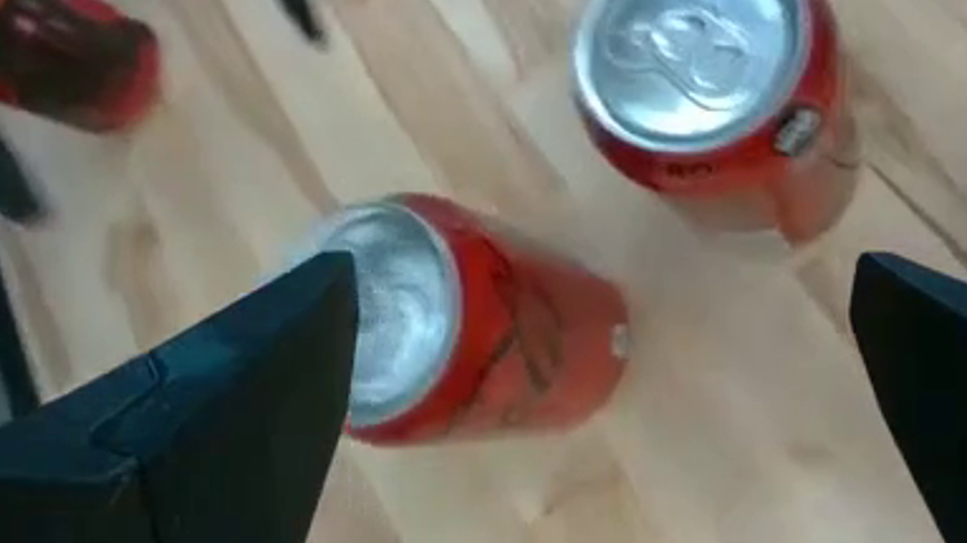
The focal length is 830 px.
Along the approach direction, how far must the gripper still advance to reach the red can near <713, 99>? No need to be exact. 0.08 metres.
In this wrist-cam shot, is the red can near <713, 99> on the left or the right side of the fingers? Right.
